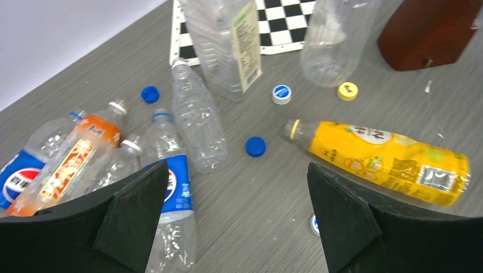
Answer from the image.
To line the blue cap located at <256, 146> up horizontally with the slim bottle located at <91, 141> in the image, which way should it not slide, left or right?
right
To slide the blue cap located at <256, 146> away from the yellow bottle located at <420, 170>, which way should I push it, right or left, from the camera's view?
left
Starting from the middle of the photo, should the arm slide right or left to avoid the slim bottle located at <91, 141>?
right
If each had a box made to fit it snugly and you swapped their boxes, which would rattle around loosely, the blue cap located at <256, 146> or the yellow bottle located at <420, 170>?
the blue cap
Were the photo reflected across its horizontal midline, where would the yellow bottle located at <420, 170> end up, left or right?
right
Which of the blue cap located at <256, 146> or the yellow bottle located at <420, 170> would leave less free room in a box after being packed?
the yellow bottle
